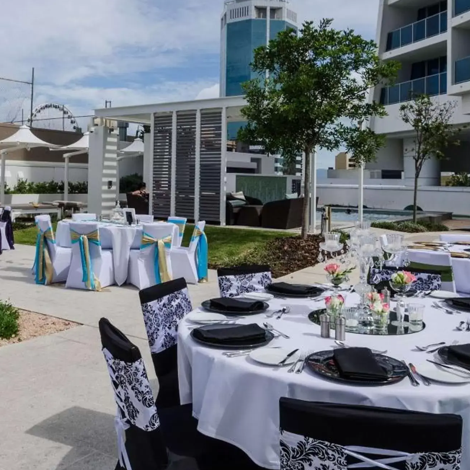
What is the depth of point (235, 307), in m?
3.00
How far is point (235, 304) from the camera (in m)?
2.98
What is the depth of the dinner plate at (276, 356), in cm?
218.8
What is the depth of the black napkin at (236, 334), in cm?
240.4
